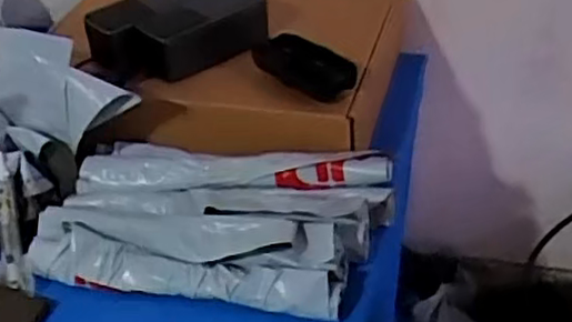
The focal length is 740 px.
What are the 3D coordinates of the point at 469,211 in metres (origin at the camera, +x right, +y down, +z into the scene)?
(0.245, 0.068, 0.990)

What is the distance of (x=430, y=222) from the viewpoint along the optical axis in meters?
1.036

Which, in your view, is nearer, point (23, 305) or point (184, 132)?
point (23, 305)

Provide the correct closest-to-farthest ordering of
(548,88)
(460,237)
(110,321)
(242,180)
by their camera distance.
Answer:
(110,321) < (242,180) < (548,88) < (460,237)

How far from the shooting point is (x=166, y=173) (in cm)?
66.1

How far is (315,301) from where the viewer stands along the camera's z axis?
55.6 cm

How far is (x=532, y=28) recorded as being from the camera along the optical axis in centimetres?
84.1

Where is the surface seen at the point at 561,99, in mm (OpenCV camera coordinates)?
(316, -71, 852)

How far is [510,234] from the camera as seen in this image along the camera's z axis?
99.3cm

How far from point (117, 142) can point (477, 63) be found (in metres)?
0.418

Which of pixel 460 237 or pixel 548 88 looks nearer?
pixel 548 88

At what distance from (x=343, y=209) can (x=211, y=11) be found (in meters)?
0.248

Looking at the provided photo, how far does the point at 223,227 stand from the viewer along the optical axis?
1.926 ft

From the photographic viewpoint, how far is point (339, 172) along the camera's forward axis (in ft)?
2.062

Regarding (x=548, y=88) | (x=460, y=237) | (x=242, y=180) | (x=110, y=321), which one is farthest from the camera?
(x=460, y=237)

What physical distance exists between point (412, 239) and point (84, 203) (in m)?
0.543

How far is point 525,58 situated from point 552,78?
1.60 inches

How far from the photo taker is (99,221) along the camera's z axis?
627 millimetres

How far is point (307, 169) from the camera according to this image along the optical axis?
0.636 meters

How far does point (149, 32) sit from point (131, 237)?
19.8 centimetres

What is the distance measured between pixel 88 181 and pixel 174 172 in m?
0.080

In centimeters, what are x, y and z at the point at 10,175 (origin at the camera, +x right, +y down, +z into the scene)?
(-24.7, 1.4, 66.6)
